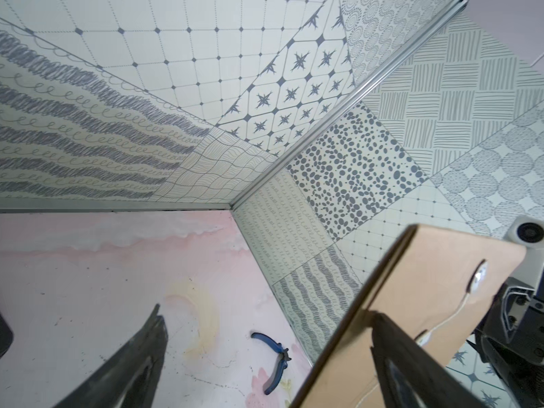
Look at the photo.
The picture puts the point at <245, 154> at a depth of 700 mm.
From the lens, the point at <195, 364> is about 452 mm away.
Ranking the point at <69, 124> and the point at <394, 165> by depth, the farther comes out as the point at <394, 165>.
Looking at the point at <3, 333> and the point at <515, 34>, what sits nearer the lens is the point at <3, 333>.
